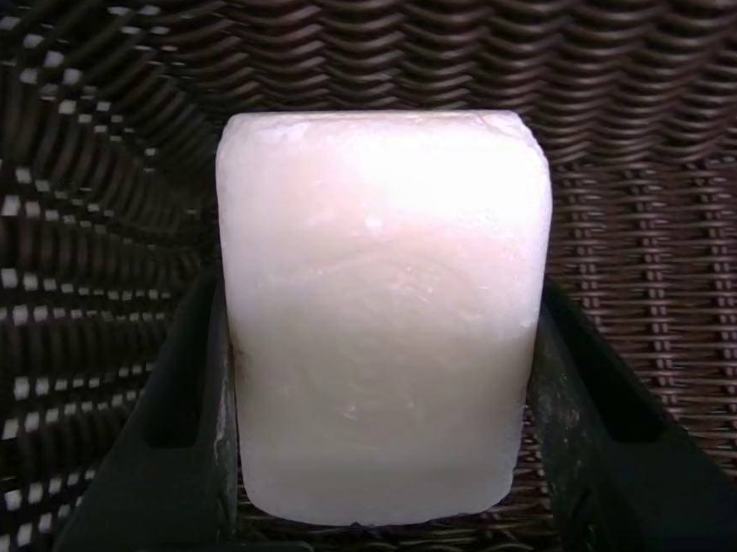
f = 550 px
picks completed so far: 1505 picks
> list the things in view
white block, dark woven basket, gripper fingers
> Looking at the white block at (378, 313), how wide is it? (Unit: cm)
6.1
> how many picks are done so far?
1505 picks
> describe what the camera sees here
A pale, glossy block with rounded corners is between two dark gripper fingers, with a dark brown woven basket behind it.
